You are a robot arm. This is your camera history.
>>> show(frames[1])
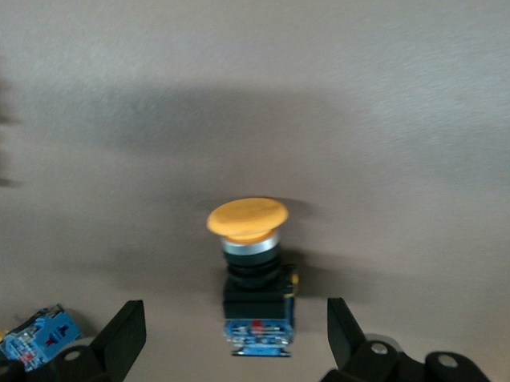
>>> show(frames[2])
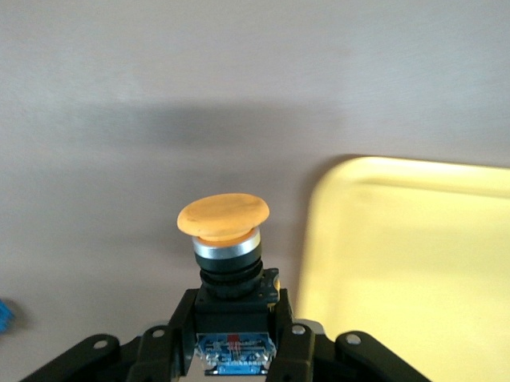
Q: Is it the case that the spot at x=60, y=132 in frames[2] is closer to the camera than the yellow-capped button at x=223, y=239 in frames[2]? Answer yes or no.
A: no
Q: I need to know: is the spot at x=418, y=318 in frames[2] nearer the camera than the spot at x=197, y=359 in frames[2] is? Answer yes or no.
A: yes
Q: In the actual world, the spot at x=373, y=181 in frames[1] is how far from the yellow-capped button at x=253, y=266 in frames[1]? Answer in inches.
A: 2.9
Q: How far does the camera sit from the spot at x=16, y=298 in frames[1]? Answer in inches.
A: 8.4
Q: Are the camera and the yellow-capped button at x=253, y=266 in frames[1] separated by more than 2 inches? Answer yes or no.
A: yes
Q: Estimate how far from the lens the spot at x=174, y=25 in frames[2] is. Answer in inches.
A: 8.6
